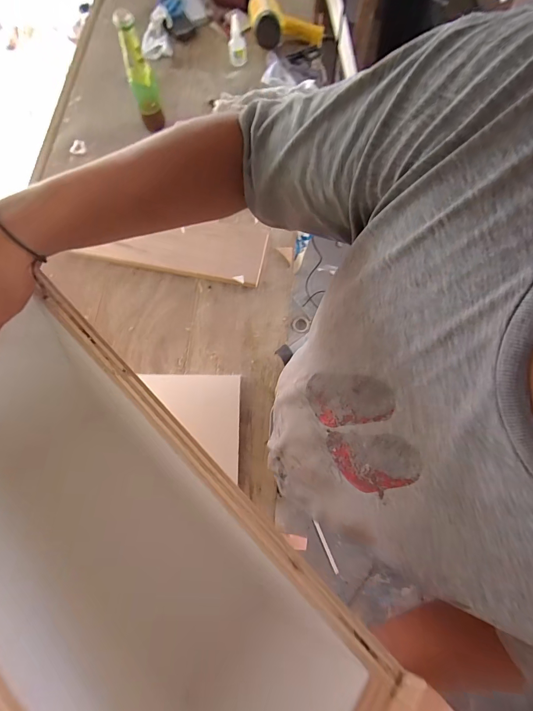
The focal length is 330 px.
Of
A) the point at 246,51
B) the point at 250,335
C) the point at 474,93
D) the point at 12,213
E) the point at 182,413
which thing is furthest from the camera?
the point at 246,51

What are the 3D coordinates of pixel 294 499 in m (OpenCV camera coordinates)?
(0.040, 0.208, 0.476)

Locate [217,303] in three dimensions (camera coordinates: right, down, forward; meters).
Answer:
(-0.104, -0.108, 0.702)

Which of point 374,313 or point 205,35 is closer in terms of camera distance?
point 374,313

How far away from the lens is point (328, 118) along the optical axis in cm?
23.2

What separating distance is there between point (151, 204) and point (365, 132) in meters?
0.173

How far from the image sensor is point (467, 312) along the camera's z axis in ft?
0.579

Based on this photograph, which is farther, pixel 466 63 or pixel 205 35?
pixel 205 35

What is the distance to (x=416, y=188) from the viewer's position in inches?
7.64

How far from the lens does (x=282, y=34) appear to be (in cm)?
90.3

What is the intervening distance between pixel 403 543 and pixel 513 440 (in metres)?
0.134

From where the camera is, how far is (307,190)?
0.842 feet

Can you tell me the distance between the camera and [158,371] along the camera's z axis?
25.73 inches

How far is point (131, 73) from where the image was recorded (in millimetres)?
717

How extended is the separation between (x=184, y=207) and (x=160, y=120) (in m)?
0.677

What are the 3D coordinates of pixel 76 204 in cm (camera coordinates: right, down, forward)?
(-13.6, -10.7, 24.1)

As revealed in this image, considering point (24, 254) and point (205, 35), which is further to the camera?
point (205, 35)

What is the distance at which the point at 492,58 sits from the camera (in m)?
0.171

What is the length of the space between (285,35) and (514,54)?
40.30 inches

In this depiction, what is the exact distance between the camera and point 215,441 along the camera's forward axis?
23.61 inches

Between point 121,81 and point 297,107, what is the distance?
86.8cm

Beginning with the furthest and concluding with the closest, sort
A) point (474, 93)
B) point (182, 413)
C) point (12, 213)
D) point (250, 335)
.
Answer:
point (250, 335) → point (182, 413) → point (12, 213) → point (474, 93)

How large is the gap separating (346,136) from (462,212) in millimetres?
98
